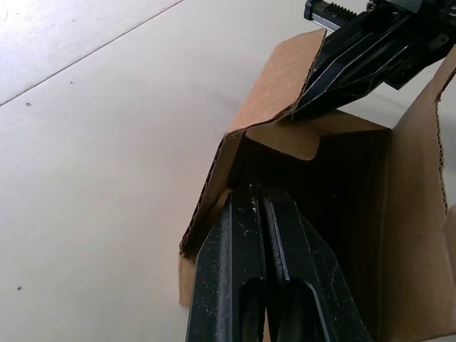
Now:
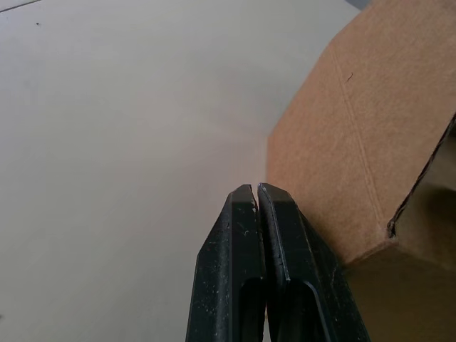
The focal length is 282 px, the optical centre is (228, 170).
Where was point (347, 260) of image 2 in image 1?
on the gripper
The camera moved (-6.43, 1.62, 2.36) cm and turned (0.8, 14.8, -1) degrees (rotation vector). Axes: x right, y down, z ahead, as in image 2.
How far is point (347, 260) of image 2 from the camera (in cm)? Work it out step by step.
Same point in image 1: it moves with the camera, so can't triangulate
Estimated depth ≈ 6.7 cm
